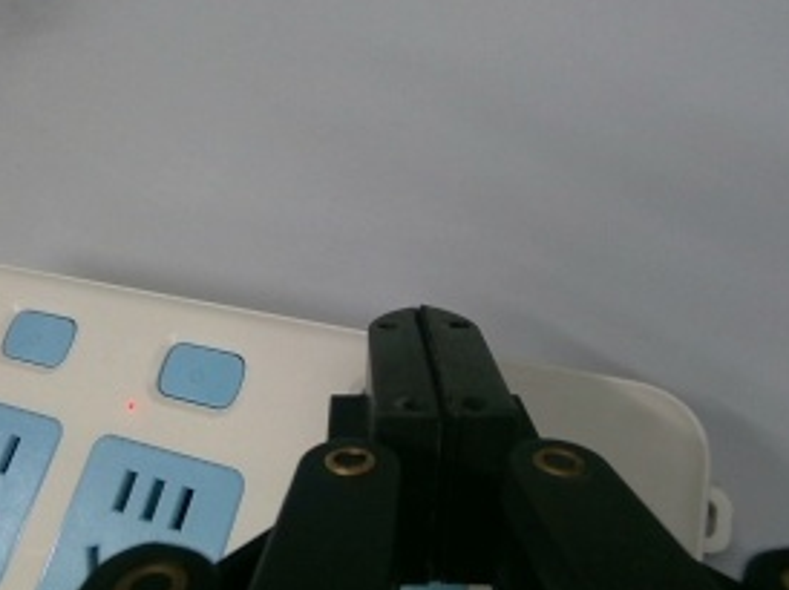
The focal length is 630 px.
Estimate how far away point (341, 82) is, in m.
0.177
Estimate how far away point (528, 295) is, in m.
0.142
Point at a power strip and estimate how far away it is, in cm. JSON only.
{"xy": [105, 418], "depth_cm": 12.4}
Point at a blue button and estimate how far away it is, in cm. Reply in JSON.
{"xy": [203, 369], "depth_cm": 12.3}
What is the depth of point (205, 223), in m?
0.171
